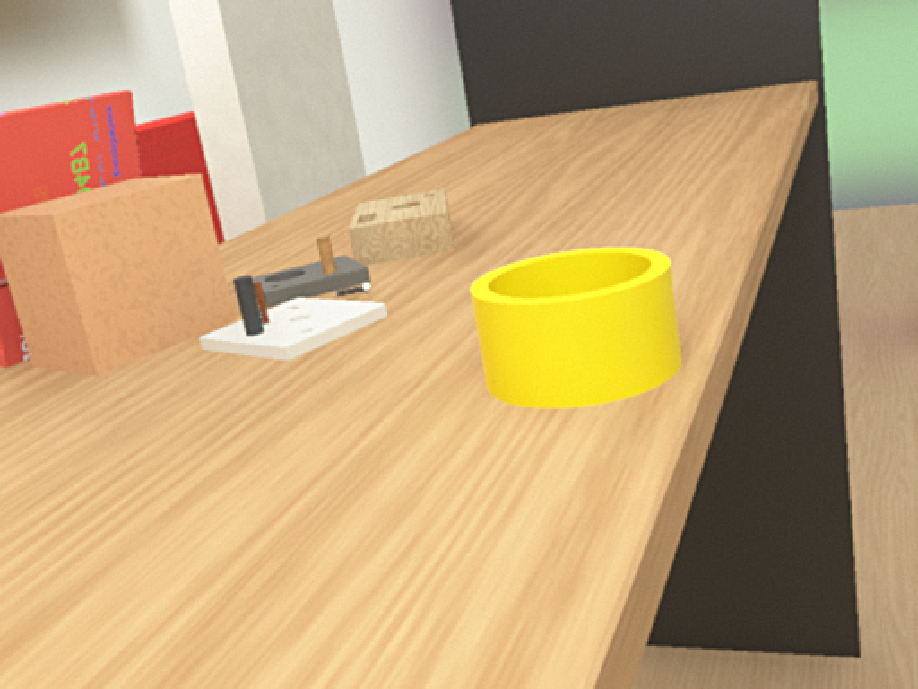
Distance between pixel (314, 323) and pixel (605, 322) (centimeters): 24.0
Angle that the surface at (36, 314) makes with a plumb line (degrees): 0
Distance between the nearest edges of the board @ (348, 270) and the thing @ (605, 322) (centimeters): 24.0
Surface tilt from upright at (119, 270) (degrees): 0
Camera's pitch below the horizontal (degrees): 17
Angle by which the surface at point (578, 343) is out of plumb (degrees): 0
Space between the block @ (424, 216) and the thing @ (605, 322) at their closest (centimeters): 28.0
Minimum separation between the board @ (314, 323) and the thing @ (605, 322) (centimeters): 13.6
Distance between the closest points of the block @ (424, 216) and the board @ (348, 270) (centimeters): 0.7
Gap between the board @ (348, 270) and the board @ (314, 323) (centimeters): 2.7
